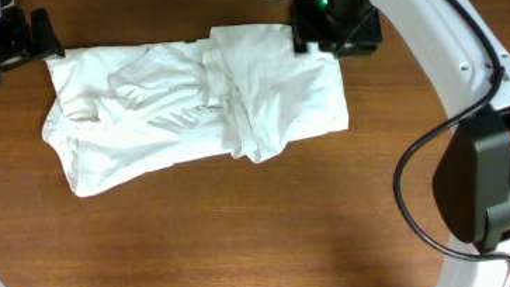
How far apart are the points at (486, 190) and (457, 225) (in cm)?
6.0
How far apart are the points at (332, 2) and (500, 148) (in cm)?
29.2
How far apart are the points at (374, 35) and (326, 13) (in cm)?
7.3
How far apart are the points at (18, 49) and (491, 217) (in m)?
0.53
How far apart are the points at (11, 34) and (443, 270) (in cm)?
54.0
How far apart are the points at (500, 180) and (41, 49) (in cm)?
51.6
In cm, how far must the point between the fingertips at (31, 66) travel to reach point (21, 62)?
9.4
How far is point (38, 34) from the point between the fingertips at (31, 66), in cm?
9.9
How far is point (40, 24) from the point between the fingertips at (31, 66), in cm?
10.2
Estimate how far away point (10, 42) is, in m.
0.76
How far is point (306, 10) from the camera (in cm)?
75.9
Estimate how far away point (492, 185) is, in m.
0.48
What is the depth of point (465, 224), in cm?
51.3
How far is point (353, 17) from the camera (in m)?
0.71
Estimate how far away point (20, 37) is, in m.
0.75
